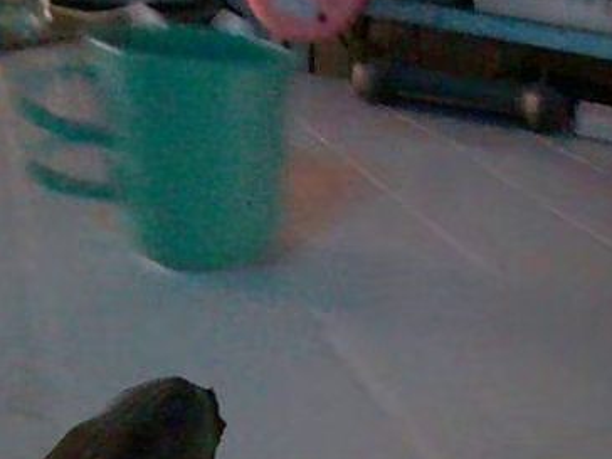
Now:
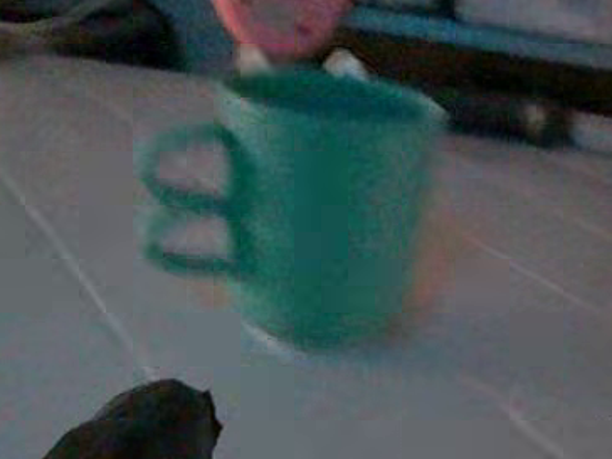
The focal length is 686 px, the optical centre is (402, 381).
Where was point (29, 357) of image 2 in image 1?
out of view
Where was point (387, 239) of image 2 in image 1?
[242, 175]
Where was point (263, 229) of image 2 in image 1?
[132, 160]
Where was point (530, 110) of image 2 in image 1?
[528, 96]
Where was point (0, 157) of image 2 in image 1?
[10, 114]
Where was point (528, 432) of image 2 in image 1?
[342, 354]
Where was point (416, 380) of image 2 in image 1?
[264, 306]
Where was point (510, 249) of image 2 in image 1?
[436, 214]
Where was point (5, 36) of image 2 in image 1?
[73, 21]
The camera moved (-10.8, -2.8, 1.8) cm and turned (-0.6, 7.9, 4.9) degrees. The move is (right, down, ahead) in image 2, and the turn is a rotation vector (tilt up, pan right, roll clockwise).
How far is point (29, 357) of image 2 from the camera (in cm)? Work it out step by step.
Match in image 1: out of view, so can't triangulate
Estimated depth ≈ 24.6 cm
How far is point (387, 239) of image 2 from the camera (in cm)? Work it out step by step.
Match in image 1: (242, 175)
Lens distortion: small
With the camera's turn undone = (242, 175) rotated by (0.6, -7.9, -4.9) degrees = (119, 177)
Disparity in x = 119 − 387 = -268 px
Pixels from centre = 119 − 402 = -283 px
Depth = (focal length × move right − pixels from centre × move ahead) ÷ disparity = (686 × (-10.8) − (-283) × 1.8) ÷ (-268) = (-7408.8 − (-509.4)) ÷ (-268) = -6899.4 ÷ (-268) = 25.7 cm
